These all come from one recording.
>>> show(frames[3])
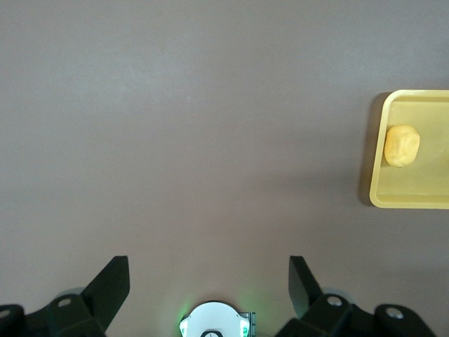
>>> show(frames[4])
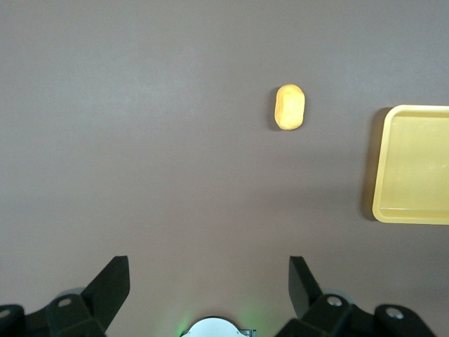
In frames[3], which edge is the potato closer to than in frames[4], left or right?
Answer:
right
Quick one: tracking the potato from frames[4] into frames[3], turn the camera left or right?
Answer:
right
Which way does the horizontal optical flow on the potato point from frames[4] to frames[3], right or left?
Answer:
right
